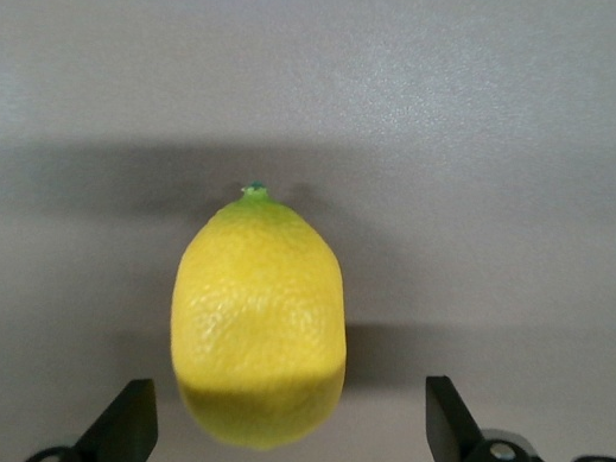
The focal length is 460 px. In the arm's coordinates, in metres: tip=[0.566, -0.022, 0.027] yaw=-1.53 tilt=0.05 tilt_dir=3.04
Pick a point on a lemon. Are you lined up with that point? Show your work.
Lemon: at (258, 311)
Spot straight below the gripper: (291, 384)
Gap right in the image ≈ -0.009 m
Gap up in the image ≈ 0.034 m
Image right, in the arm's axes = (cos(yaw), sin(yaw)) = (cos(-1.53), sin(-1.53)) = (0.041, -0.999)
Image up, in the arm's axes = (-sin(yaw), cos(yaw)) = (0.999, 0.041)
Move = gap right × image right + gap up × image up = -0.009 × (0.041, -0.999) + 0.034 × (0.999, 0.041) = (0.034, 0.010) m
Goal = tip + move = (0.566, -0.022) + (0.034, 0.010) = (0.600, -0.012) m
Length of the move = √(0.034² + 0.010²) = 0.035 m
Lined up (within 0.02 m)? 0.035 ≥ 0.02, so no
